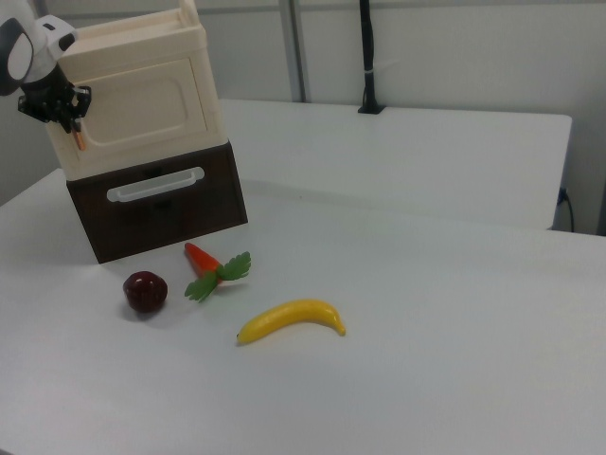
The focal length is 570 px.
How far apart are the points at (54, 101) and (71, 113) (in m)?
0.04
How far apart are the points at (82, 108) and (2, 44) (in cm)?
26.4
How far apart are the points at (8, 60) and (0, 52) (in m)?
0.01
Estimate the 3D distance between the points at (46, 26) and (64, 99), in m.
0.13
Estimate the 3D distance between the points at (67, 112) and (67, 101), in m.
0.02
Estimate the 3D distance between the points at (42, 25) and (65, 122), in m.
0.20
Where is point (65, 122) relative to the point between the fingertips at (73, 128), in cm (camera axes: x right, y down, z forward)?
-0.5, -0.7, -2.3
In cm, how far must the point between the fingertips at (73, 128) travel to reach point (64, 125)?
2.8
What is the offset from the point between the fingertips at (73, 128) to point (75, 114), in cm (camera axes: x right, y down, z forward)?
2.2, -1.9, -4.5
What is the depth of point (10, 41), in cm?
80.6
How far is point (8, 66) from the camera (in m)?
0.80
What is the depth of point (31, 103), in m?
1.03
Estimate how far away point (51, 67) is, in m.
0.94
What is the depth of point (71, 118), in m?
1.08
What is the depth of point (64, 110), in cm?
104.5
